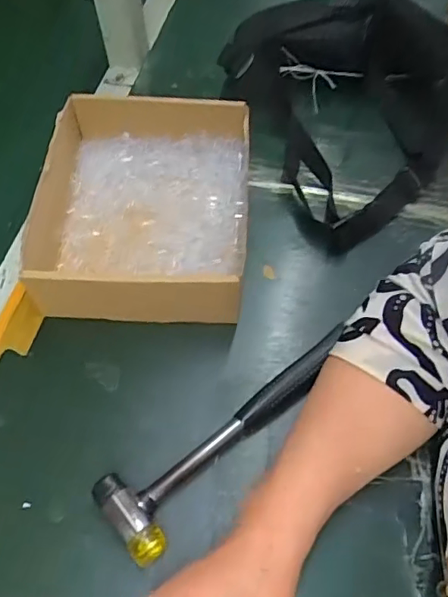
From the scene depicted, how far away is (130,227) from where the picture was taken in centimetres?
52.2

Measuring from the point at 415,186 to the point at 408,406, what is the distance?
0.871 ft

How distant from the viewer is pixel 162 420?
17.04 inches

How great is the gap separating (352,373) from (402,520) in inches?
4.35

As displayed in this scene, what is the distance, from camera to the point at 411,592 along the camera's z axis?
37.2 centimetres

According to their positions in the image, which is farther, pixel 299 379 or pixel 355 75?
pixel 355 75

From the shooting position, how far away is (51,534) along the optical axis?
38.9cm

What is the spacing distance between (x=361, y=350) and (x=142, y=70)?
16.46 inches

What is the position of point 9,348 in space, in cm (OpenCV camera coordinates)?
(-17.8, 4.1, 46.3)

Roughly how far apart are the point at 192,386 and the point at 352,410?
136mm

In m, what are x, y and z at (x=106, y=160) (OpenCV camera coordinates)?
(-0.115, -0.135, 0.539)

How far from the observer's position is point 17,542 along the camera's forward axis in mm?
387

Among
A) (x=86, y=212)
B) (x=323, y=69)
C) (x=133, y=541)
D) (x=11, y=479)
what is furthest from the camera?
(x=323, y=69)

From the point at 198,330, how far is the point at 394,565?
0.750ft

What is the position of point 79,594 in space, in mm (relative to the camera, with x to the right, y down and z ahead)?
(-94, 193, 371)

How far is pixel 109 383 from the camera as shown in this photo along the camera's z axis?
17.62 inches

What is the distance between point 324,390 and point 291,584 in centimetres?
12.8

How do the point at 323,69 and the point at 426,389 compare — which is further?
the point at 323,69

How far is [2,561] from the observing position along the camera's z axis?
38.1 cm

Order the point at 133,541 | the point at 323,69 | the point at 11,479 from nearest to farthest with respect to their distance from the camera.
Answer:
the point at 133,541
the point at 11,479
the point at 323,69

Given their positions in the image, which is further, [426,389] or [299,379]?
[299,379]

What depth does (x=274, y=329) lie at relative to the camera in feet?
1.553

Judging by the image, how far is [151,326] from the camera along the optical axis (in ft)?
1.558
